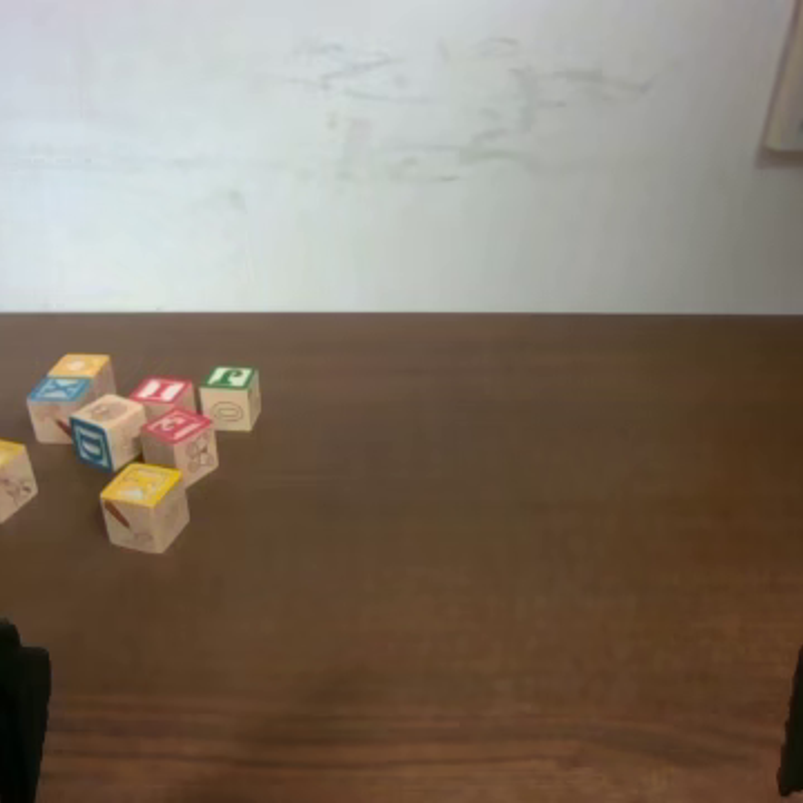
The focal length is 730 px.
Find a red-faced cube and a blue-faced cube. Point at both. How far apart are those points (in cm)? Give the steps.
Red-faced cube: at (177, 436), depth ≈ 39.5 cm
Blue-faced cube: at (108, 422), depth ≈ 40.6 cm
Difference in the image plane ≈ 4.3 cm
Depth difference = 40.6 - 39.5 = 1.1 cm
Straight-line distance = √(difference in the image plane² + depth difference²) = √(4.3² + 1.1²) = 4.4 cm
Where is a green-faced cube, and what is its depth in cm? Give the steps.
Location: (233, 387)
Edges: (229, 366), (229, 429)
Apparent span = 429 - 366 = 63 px
Real span ≈ 3.9 cm
Depth = focal length × real span / apparent span = 730 × 3.9 / 63 = 45.2 cm
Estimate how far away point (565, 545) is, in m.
0.369
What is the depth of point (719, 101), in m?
0.553
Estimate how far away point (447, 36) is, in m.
0.524
